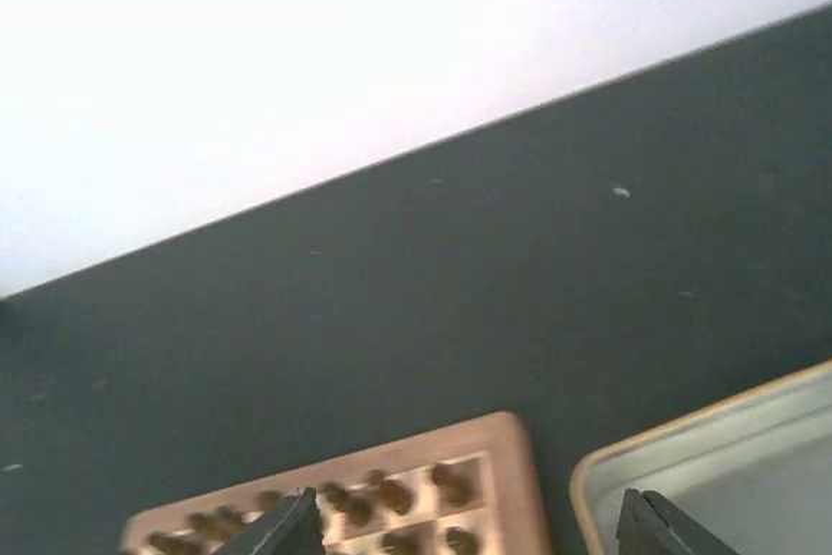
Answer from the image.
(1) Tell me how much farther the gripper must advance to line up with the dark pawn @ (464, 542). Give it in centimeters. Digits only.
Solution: 13.6
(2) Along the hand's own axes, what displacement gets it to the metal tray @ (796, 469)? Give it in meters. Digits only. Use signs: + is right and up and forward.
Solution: [0.167, -0.115, 0.153]
